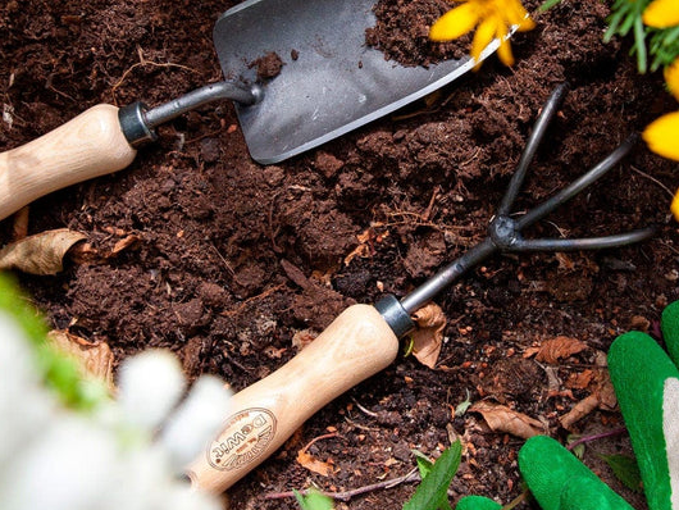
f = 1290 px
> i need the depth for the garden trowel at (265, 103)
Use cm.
60.4 cm
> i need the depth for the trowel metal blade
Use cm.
60.4 cm
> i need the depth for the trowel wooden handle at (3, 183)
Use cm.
57.1 cm
